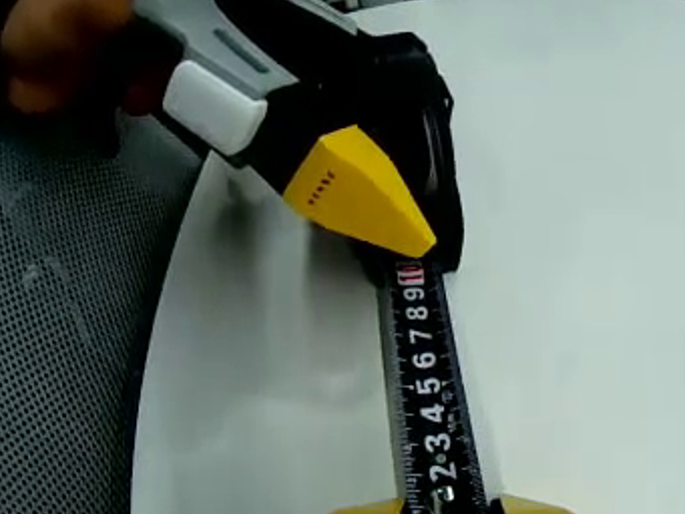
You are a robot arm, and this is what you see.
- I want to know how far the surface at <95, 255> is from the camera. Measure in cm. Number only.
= 22.0
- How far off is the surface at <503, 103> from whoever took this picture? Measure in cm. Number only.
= 24.8
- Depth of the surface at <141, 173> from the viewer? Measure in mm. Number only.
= 265
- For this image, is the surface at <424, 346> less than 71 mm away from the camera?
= no
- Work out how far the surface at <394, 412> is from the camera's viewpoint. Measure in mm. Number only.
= 140
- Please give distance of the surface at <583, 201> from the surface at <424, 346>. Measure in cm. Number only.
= 11.1
